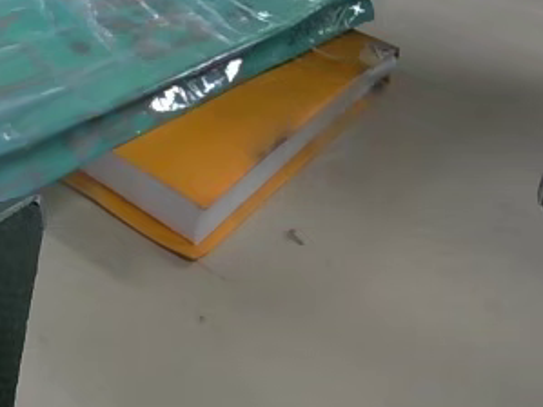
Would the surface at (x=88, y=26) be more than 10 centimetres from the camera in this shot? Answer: Yes.
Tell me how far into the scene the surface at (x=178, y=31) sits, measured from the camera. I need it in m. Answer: About 0.250 metres.
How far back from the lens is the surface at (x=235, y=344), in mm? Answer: The camera is 212 millimetres from the surface at (x=235, y=344).
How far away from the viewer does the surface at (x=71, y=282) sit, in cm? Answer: The camera is 22.1 centimetres from the surface at (x=71, y=282).
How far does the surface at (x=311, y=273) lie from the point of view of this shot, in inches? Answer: It's about 9.3 inches away.
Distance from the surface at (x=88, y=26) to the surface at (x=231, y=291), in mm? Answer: It's about 105 millimetres.
